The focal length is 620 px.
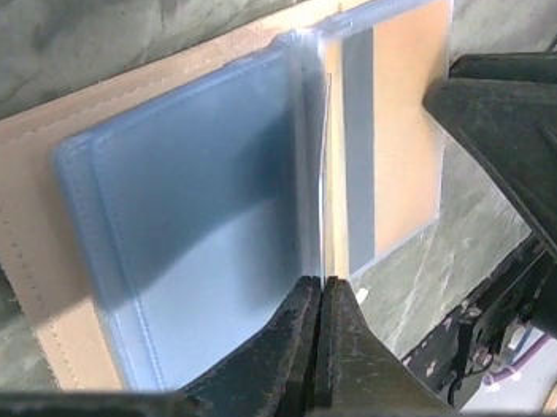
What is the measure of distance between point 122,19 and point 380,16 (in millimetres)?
79

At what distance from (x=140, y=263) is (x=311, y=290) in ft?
0.14

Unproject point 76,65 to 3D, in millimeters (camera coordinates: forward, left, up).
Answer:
(126, 39, 28)

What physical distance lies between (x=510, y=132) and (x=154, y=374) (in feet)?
0.42

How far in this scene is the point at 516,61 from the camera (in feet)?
0.68

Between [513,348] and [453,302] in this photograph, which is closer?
[453,302]

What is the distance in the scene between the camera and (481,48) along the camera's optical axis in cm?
24.2

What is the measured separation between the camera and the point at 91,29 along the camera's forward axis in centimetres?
12.5

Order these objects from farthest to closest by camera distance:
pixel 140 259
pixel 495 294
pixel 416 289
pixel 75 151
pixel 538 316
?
pixel 538 316 > pixel 495 294 > pixel 416 289 > pixel 140 259 > pixel 75 151

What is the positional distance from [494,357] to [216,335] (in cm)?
29.6

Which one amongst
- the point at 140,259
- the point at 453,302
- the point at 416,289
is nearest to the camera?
the point at 140,259

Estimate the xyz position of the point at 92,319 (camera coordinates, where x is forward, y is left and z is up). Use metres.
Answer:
(0.150, 0.043, -0.026)

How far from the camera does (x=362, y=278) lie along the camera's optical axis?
0.25 metres

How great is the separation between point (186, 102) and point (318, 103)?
0.139ft

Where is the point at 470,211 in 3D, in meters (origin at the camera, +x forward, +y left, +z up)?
(0.303, -0.096, -0.002)

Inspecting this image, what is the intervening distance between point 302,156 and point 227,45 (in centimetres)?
4.2

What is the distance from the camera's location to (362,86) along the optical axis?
0.597 ft

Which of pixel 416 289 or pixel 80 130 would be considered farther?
pixel 416 289

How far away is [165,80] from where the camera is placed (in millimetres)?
140

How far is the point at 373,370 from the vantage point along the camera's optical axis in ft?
0.29

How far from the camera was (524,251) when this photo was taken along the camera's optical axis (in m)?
0.40

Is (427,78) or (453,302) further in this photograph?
(453,302)

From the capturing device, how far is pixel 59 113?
0.13 meters
